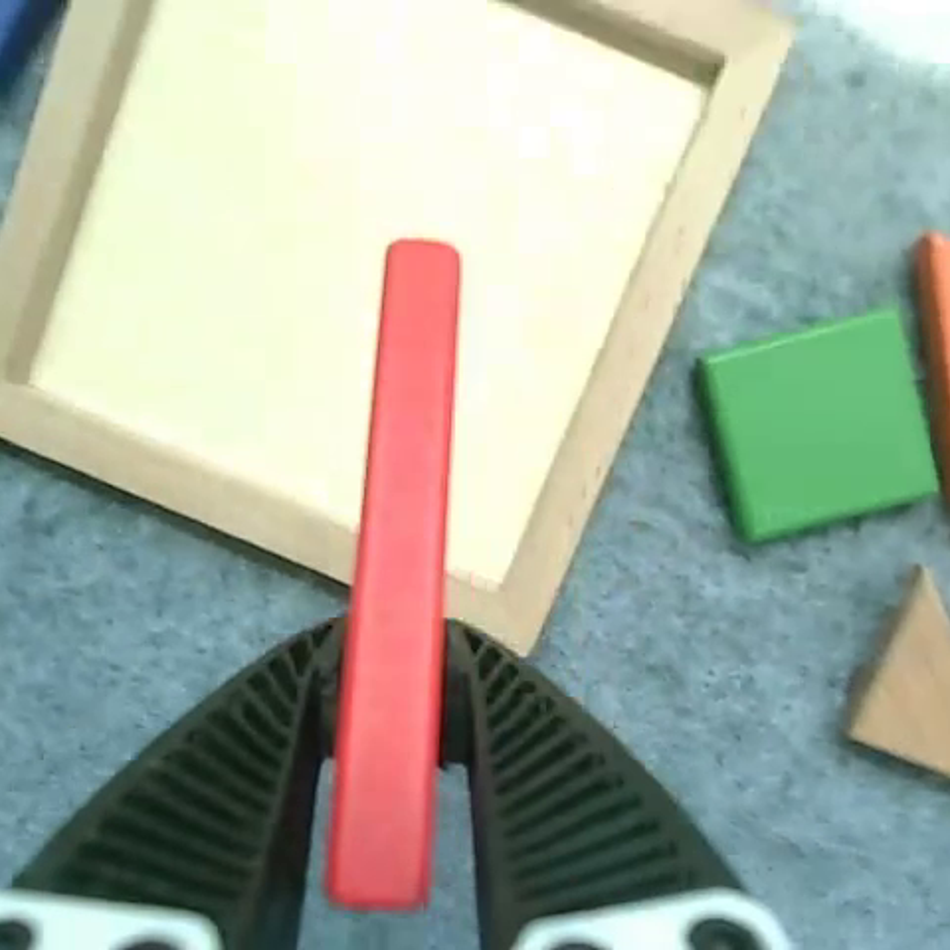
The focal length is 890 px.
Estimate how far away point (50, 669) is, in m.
0.189
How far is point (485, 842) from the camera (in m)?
0.087
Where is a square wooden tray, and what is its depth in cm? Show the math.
Location: (642, 377)
Edge pixels: (43, 90), (666, 339)
Apparent span = √((666 − 43)² + (339 − 90)²) = 671 px
Real span ≈ 12.4 cm
Distance = focal length × real span ÷ apparent span = 890 × 12.4 ÷ 671 = 16.4 cm
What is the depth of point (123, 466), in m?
0.175
